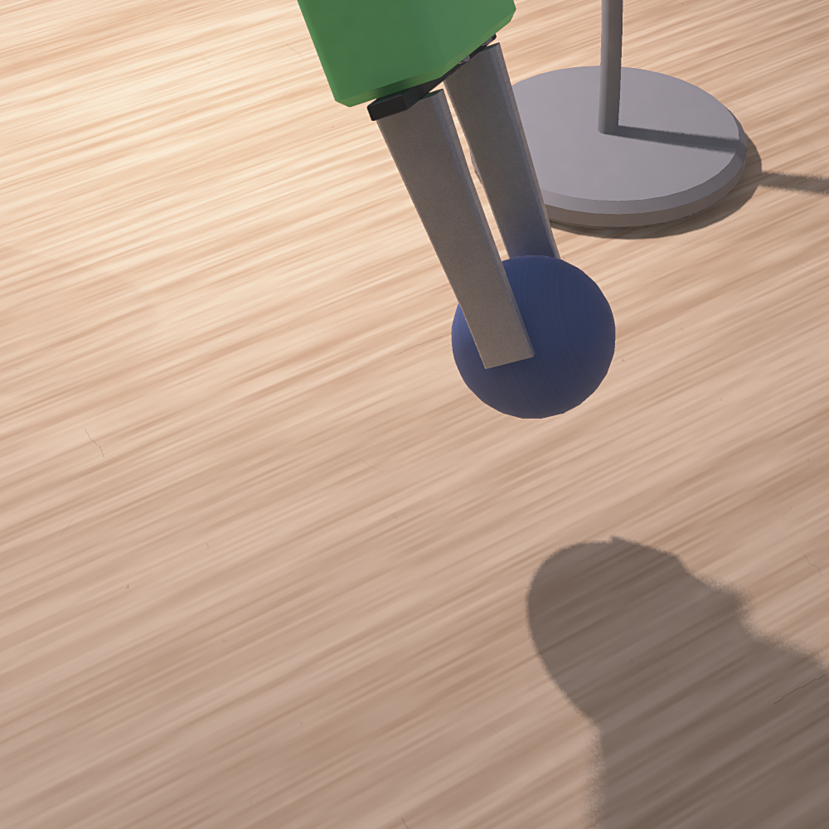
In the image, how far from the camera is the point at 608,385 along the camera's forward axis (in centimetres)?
81.1

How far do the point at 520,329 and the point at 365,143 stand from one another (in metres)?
0.350

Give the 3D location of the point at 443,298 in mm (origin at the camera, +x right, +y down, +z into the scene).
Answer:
(15, -59, 866)

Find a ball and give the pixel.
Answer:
(556, 338)

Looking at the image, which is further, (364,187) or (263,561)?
(364,187)

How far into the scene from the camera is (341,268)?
887 millimetres

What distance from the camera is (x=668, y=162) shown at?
92.7cm

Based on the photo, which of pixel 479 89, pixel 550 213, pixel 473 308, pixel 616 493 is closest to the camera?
pixel 473 308

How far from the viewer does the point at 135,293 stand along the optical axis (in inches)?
34.39

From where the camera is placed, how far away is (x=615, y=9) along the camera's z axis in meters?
0.903

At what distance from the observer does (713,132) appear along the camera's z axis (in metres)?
0.950

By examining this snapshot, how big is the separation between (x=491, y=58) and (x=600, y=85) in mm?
249

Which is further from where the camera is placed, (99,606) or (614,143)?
(614,143)

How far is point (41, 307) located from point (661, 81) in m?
0.380

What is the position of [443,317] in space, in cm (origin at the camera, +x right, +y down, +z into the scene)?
(1.4, -4.8, 85.4)

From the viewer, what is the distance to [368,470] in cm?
76.9

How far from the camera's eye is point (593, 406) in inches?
31.50

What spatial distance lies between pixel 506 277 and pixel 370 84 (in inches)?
3.61
